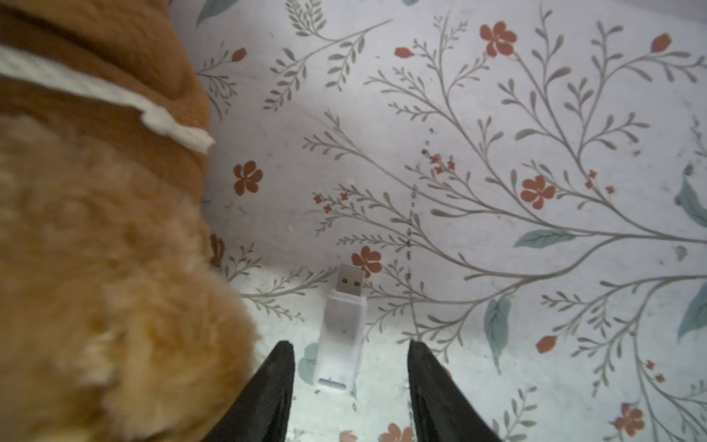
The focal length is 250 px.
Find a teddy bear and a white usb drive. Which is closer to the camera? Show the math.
Teddy bear: at (96, 267), depth ~ 5.1 cm
White usb drive: at (343, 332), depth ~ 12.3 cm
Comparison: 5.1 < 12.3
Closer to the camera: teddy bear
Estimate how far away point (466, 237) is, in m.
0.123
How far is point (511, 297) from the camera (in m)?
0.120
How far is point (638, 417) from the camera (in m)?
0.114
